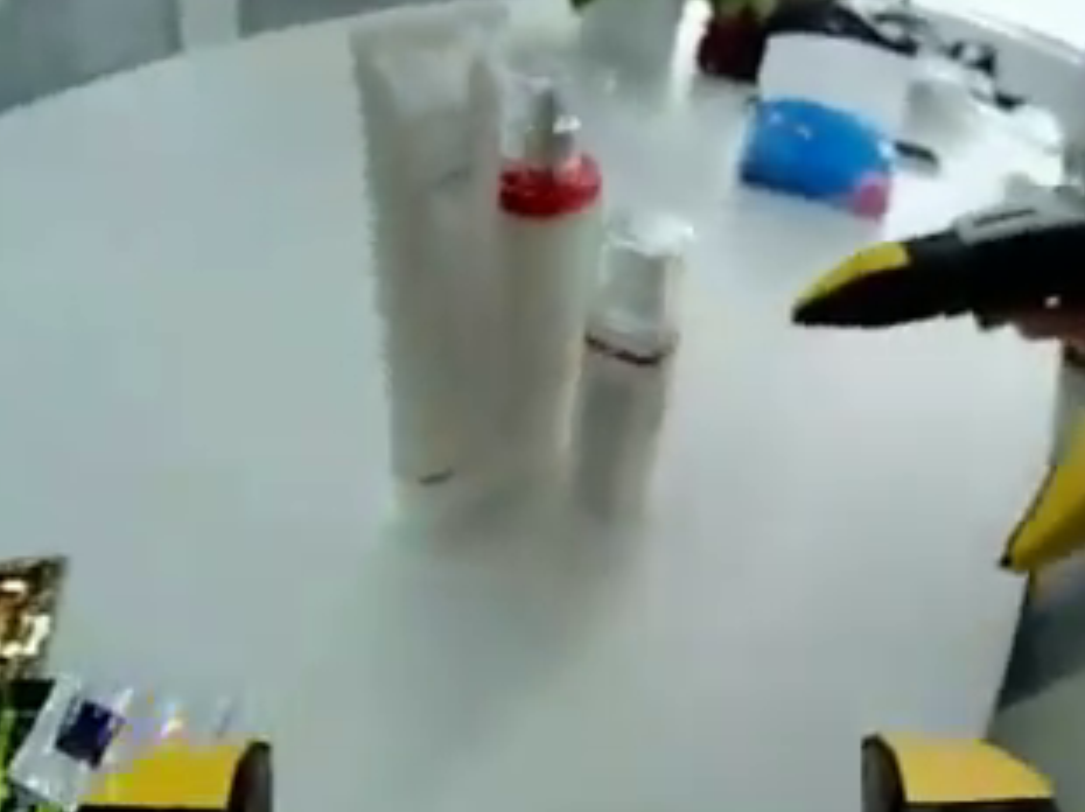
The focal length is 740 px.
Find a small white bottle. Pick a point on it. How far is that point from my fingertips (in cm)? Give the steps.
Where the fingertips would meet: at (527, 717), depth ≈ 12.4 cm
Small white bottle: at (635, 306), depth ≈ 23.1 cm
Ahead = object depth - fingertip depth = 23.1 - 12.4 = 10.7 cm
Right of the fingertips ≈ 3.2 cm
Down from the fingertips ≈ -9.0 cm
Total distance = √(ahead² + right² + down²) = √(10.7² + 3.2² + (-9.0)²) = 14.3 cm
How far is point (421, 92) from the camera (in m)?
0.17
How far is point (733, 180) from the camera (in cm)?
59.7
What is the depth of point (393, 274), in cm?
20.5
